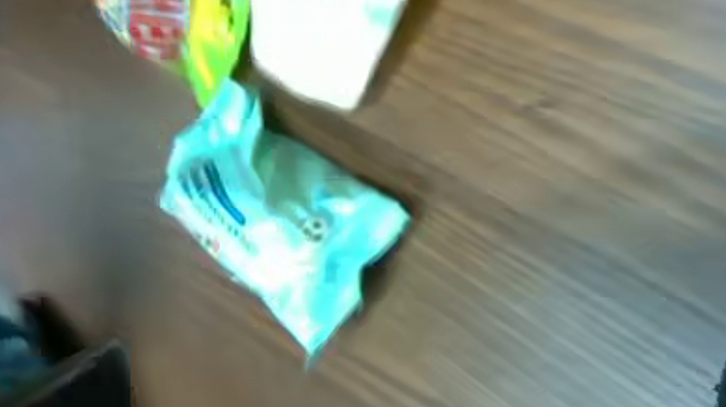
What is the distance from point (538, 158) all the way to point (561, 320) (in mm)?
56

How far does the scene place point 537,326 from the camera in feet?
0.693

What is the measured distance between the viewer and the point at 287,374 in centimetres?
32.5

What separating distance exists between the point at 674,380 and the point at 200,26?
0.770ft

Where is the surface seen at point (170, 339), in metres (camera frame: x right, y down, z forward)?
(-0.123, 0.087, 0.411)

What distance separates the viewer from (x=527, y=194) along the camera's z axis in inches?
7.96

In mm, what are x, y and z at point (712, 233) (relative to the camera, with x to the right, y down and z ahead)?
(99, 9, 163)

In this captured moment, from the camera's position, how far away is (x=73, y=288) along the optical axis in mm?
513

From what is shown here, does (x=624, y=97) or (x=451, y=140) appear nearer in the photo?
(x=624, y=97)

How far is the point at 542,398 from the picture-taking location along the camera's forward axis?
216 millimetres

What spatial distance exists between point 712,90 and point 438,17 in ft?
0.316

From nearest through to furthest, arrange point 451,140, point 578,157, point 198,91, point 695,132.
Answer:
point 695,132 < point 578,157 < point 451,140 < point 198,91

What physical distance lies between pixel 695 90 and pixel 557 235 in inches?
2.53

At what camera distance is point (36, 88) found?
0.490 metres

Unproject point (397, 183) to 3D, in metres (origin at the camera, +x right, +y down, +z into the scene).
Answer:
(0.014, -0.008, 0.243)

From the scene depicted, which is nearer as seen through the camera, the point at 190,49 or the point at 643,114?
the point at 643,114

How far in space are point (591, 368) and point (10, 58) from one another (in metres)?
0.514

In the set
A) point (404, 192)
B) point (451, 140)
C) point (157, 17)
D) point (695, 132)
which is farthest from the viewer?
point (157, 17)

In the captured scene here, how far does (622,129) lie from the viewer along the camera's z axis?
0.571 feet

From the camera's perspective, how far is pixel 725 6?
147 millimetres

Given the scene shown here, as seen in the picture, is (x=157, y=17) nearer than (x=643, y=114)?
No

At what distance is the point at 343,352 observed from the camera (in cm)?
28.9

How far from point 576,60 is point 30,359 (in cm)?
51.5
